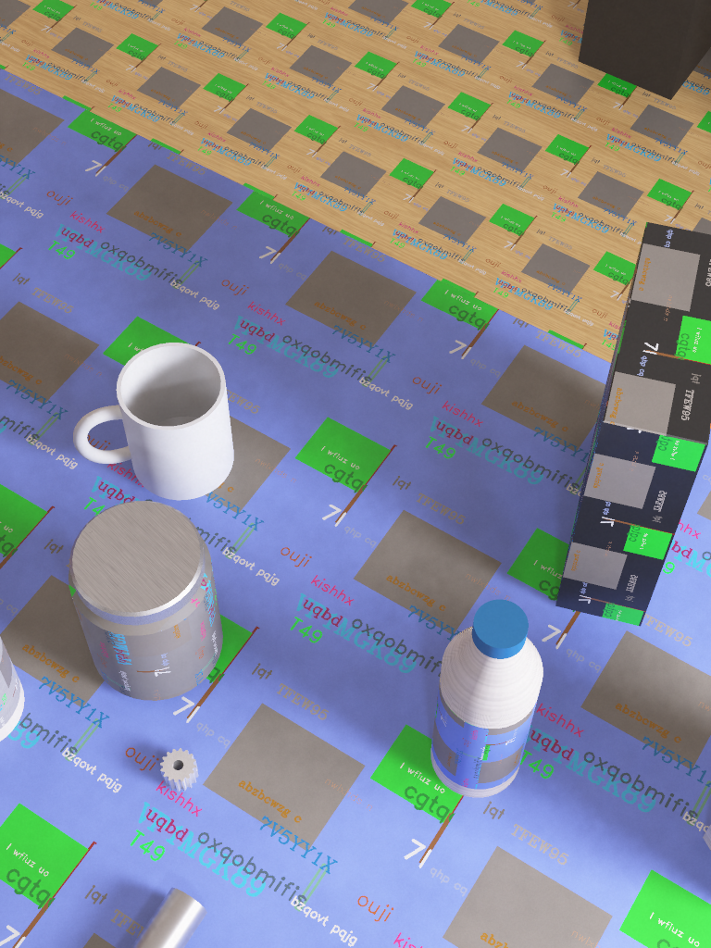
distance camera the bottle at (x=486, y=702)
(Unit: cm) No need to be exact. 81
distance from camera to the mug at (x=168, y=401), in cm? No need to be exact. 107
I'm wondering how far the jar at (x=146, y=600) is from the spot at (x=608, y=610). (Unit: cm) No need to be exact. 32
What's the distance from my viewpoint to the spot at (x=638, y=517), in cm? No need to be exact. 89
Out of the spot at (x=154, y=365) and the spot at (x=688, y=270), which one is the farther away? spot at (x=154, y=365)
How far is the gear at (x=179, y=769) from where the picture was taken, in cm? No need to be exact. 94
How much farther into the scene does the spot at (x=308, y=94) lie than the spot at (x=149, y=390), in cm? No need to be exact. 135
